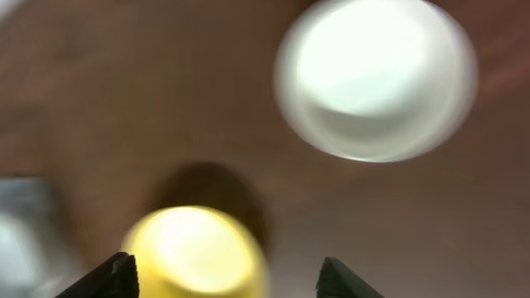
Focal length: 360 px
Q: Give me the fingertip distance to the yellow bowl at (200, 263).
A: about 254mm
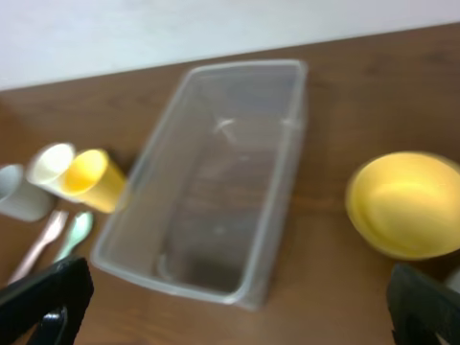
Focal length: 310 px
Q: Give me the fingertip distance to the yellow bowl at (415, 199).
A: about 334mm
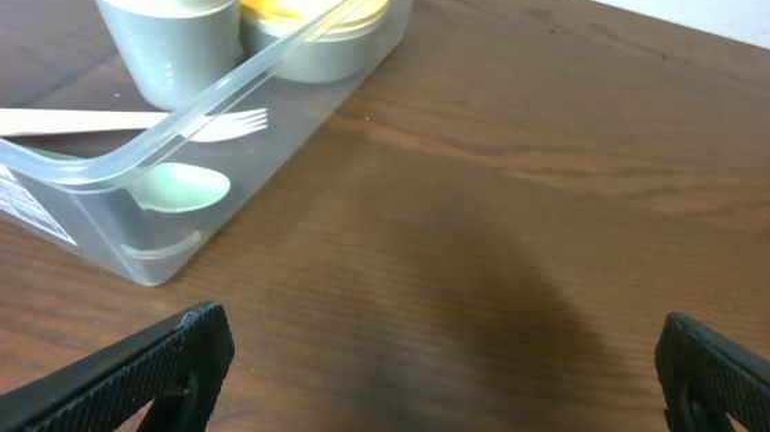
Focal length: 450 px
Q: Give me the fingertip distance to the spoon at (180, 188).
A: about 151mm
